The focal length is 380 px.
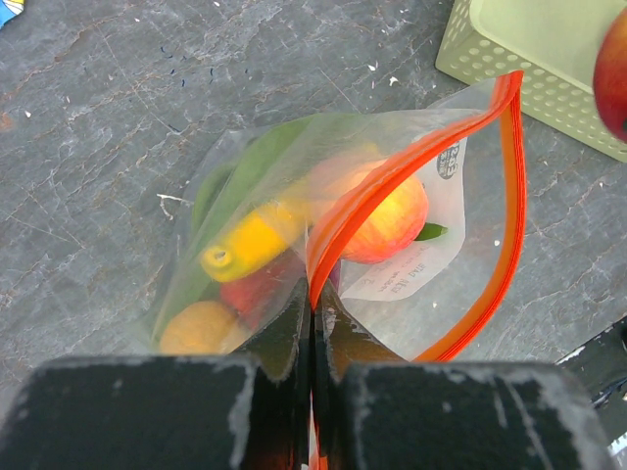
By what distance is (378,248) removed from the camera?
230 mm

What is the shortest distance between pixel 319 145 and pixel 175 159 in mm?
130

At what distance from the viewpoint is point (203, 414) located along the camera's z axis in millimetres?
30

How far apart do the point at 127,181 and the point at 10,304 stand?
134 millimetres

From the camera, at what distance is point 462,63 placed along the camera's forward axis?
0.369 meters

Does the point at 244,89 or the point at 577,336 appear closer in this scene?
the point at 244,89

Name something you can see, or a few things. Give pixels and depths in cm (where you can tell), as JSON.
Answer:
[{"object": "zipper", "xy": [392, 181]}, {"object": "zip-top bag", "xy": [460, 255]}, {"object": "tabletop", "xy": [98, 147], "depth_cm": 32.5}]

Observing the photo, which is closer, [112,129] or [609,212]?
[112,129]

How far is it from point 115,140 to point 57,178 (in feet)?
0.184

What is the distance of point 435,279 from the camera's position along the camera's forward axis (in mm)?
388

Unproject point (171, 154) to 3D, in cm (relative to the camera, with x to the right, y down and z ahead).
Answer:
(-13.1, -7.1, 33.8)

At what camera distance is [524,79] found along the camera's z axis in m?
0.357

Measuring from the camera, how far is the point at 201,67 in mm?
346

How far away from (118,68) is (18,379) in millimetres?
272

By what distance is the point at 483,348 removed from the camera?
397 mm

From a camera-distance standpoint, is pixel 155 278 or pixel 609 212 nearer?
pixel 155 278

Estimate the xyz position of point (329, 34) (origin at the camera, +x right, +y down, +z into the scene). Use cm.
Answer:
(1.0, -19.7, 37.5)

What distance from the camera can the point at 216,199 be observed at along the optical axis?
34.3 cm
